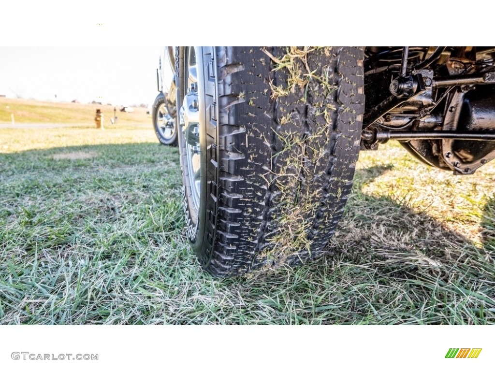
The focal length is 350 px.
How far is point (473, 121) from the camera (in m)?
0.774
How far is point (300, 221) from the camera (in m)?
0.606
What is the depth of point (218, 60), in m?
0.495
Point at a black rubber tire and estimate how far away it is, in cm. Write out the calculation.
Position in the image: (270, 153)
Endpoints: (241, 274), (296, 50)
Span in pixels = sqrt((296 - 241)^2 + (274 - 50)^2) = 231 px
Actual span ≈ 35.9 cm
Depth = focal length * actual span / span in pixels = 350 * 35.9 / 231 = 54.4 cm
